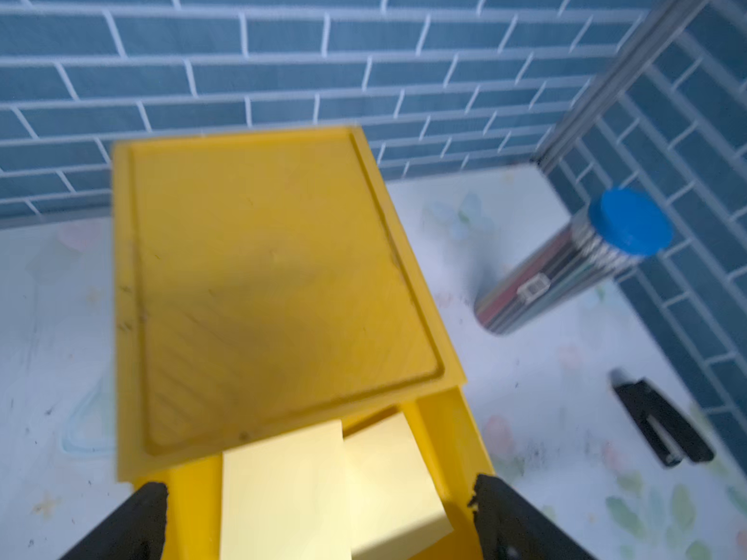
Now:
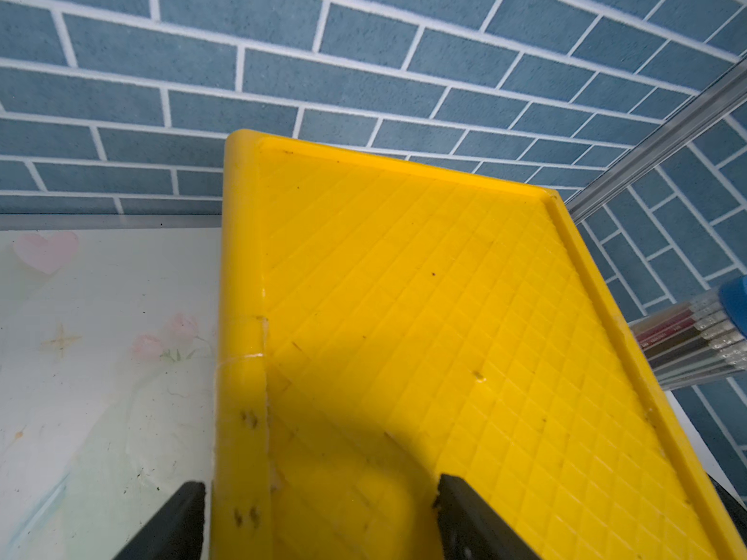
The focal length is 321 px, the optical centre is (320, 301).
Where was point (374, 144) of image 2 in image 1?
[319, 116]
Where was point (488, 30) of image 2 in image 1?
[389, 6]
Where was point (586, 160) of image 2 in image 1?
[545, 97]
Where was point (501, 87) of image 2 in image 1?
[422, 49]
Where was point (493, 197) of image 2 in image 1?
[334, 151]
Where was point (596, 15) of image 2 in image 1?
out of view
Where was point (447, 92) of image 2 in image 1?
[370, 64]
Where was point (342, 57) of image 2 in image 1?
[269, 54]
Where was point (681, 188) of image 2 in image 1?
[644, 113]
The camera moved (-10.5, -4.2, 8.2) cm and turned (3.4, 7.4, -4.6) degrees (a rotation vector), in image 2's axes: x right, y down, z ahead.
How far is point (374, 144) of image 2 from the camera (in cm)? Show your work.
Match in image 1: (319, 116)
Lens distortion: small, but non-square pixels can throw off triangulation
Depth: about 38.3 cm
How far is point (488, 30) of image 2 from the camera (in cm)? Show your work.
Match in image 1: (389, 6)
Lens distortion: small, but non-square pixels can throw off triangulation
Depth: about 30.2 cm
